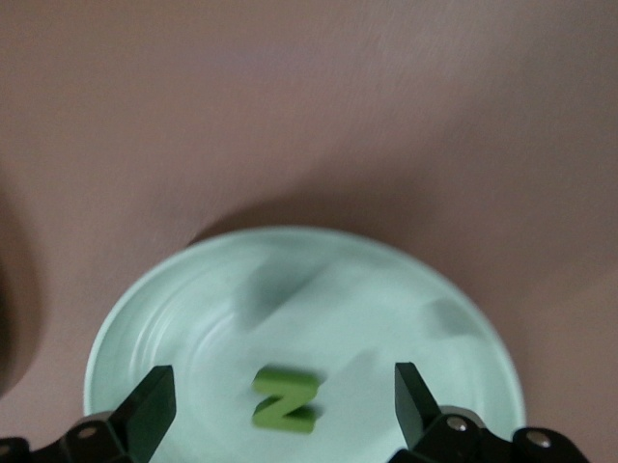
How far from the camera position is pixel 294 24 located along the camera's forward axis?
0.201 meters

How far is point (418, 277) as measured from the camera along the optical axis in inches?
8.20

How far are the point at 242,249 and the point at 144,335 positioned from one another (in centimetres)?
8.6

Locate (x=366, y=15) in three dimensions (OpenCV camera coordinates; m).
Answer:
(0.029, -0.115, 0.196)

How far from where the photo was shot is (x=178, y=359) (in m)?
0.241

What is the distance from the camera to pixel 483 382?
0.726 feet

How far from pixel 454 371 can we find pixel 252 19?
23.6 centimetres

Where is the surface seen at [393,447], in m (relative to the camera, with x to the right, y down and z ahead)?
(0.055, 0.144, 0.249)

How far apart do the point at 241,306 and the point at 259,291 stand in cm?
1.5

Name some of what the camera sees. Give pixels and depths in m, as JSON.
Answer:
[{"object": "plate", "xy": [193, 309], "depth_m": 0.228}]

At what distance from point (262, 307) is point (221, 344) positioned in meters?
0.040

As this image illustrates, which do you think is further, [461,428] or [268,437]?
[268,437]

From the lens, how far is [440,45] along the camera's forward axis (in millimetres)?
197

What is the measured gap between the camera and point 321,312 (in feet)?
0.742

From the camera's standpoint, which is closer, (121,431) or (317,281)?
(121,431)

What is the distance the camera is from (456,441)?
0.318 ft

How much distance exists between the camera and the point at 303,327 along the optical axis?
0.756ft
